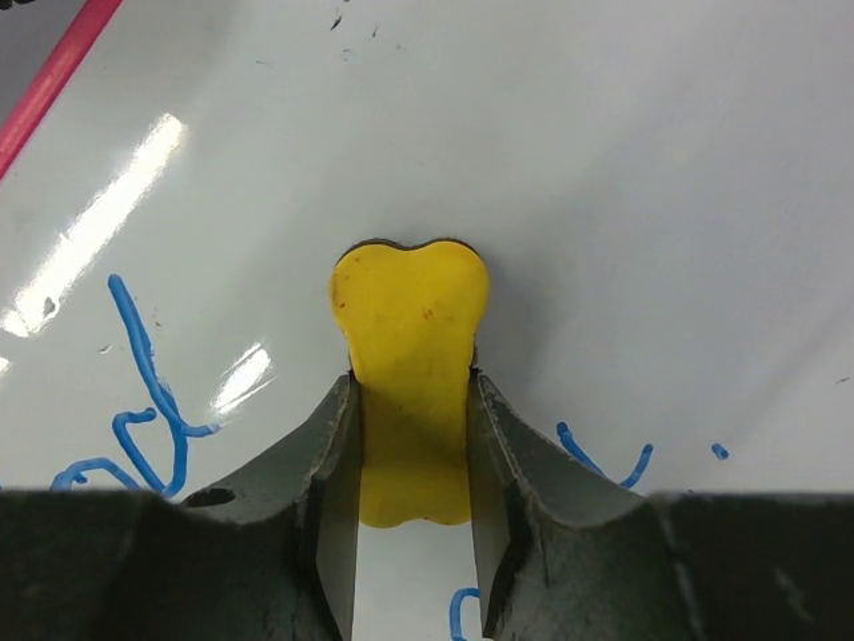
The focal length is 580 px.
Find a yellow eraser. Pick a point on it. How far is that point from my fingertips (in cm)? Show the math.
Where the fingertips would meet: pixel (417, 387), depth ≈ 15.0 cm
Yellow eraser: pixel (408, 294), depth ≈ 13.3 cm
Ahead = object depth - fingertip depth = 13.3 - 15.0 = -1.7 cm
Right of the fingertips ≈ -0.2 cm
Down from the fingertips ≈ -2.3 cm
Straight-line distance = sqrt(ahead^2 + right^2 + down^2) = sqrt((-1.7)^2 + (-0.2)^2 + (-2.3)^2) = 2.9 cm
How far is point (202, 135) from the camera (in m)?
0.14
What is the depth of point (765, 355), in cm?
16.3
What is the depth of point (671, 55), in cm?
14.4
